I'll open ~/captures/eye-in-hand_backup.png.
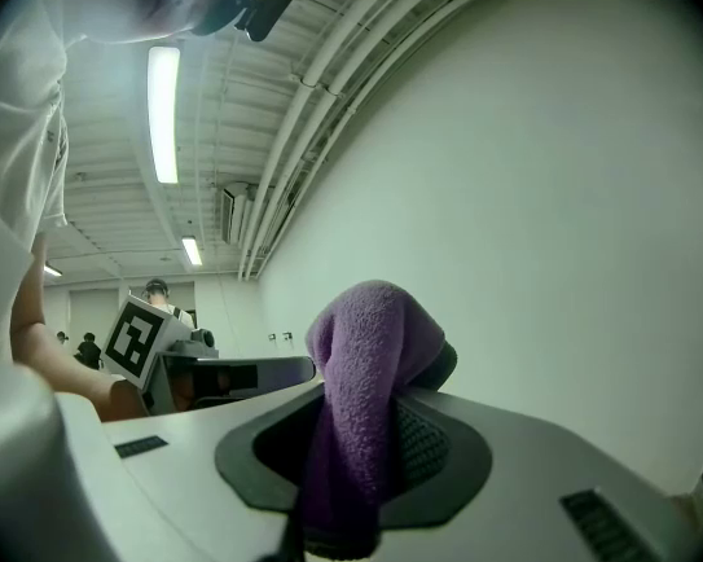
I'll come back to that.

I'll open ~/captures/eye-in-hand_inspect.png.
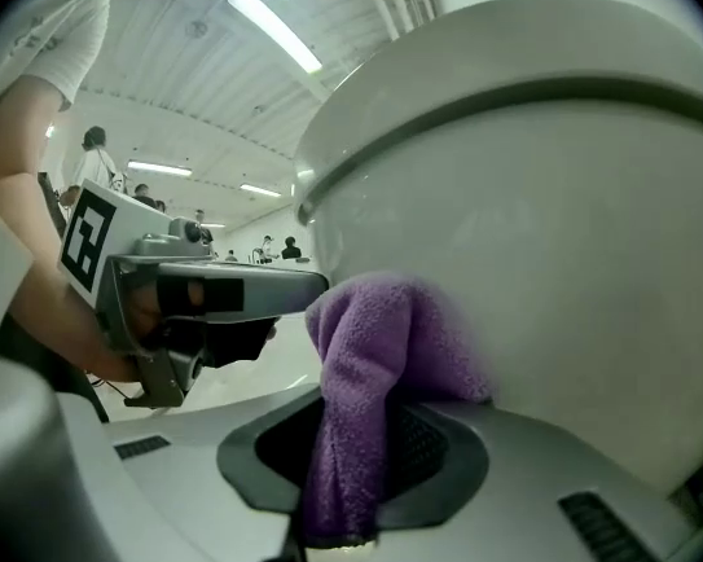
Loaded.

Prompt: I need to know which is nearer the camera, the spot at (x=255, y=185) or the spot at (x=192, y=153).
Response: The spot at (x=192, y=153)

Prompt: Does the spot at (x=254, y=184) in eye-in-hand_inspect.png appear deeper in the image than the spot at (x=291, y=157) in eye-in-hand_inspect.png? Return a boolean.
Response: True

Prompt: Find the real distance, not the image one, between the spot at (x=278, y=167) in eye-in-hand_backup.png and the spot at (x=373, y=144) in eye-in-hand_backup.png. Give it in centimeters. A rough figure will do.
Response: Roughly 117 cm

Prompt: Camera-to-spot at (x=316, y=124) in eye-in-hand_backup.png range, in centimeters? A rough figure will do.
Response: Roughly 116 cm

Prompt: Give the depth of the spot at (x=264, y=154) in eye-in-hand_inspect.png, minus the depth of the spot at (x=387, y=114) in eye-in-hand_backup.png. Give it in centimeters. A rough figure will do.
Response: 228 cm

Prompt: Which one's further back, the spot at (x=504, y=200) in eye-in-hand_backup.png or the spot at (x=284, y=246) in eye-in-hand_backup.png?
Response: The spot at (x=284, y=246) in eye-in-hand_backup.png

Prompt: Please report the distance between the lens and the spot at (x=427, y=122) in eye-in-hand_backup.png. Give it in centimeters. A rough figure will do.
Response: Roughly 84 cm

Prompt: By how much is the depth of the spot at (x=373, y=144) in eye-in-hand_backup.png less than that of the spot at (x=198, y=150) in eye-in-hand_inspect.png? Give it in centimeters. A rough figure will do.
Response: 145 cm

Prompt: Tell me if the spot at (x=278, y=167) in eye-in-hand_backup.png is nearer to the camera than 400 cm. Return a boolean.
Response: True

